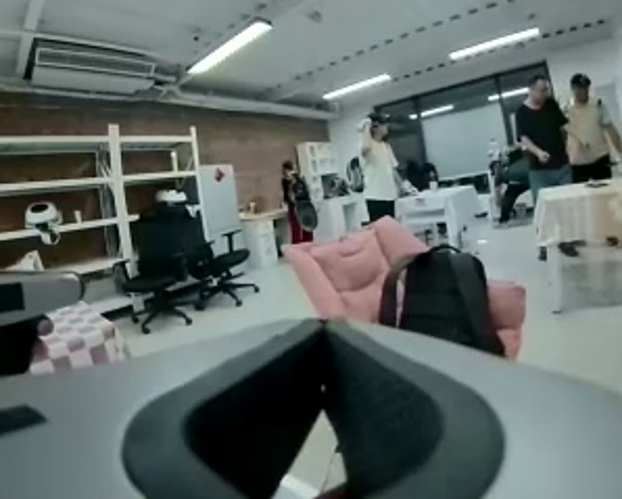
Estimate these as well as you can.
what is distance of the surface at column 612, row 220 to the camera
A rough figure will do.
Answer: 1.4 m
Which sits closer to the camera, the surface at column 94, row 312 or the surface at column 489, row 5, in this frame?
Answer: The surface at column 94, row 312
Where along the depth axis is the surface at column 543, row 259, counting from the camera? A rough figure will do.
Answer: 2.7 m
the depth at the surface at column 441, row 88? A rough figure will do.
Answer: 4.7 m
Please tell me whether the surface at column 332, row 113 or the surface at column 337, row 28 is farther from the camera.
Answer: The surface at column 332, row 113
